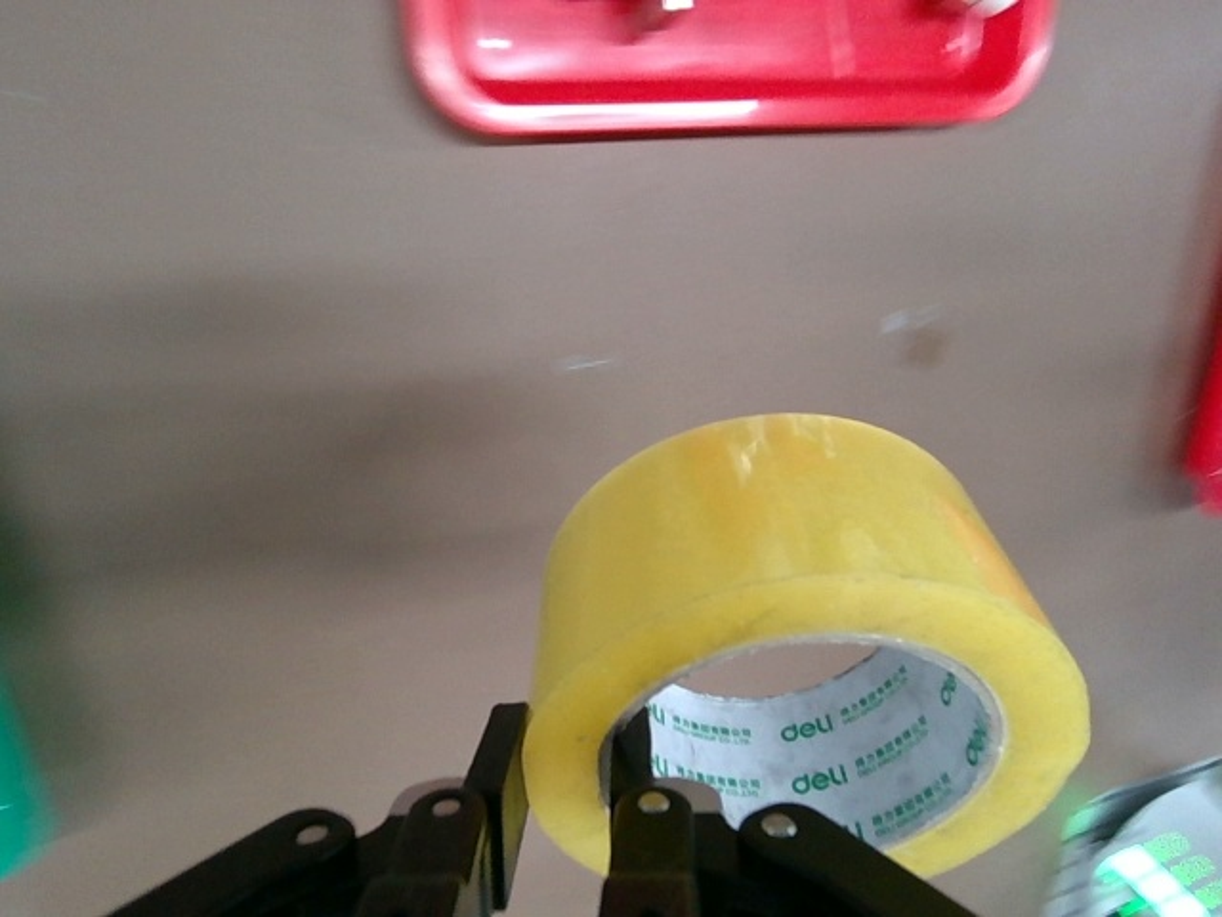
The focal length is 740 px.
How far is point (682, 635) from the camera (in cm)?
12.1
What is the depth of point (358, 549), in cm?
41.3
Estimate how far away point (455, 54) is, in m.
0.330
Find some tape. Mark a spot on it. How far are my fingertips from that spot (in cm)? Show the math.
Where the fingertips would meet: pixel (570, 746), depth ≈ 16.4 cm
Tape: pixel (753, 533), depth ≈ 12.4 cm
Forward = object depth − fingertip depth = 12.4 − 16.4 = -4.0 cm
Right of the fingertips ≈ 3.3 cm
Down from the fingertips ≈ -5.1 cm
Total distance = √(forward² + right² + down²) = √((-4.0)² + 3.3² + (-5.1)²) = 7.3 cm
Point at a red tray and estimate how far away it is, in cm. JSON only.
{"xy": [516, 67], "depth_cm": 34.9}
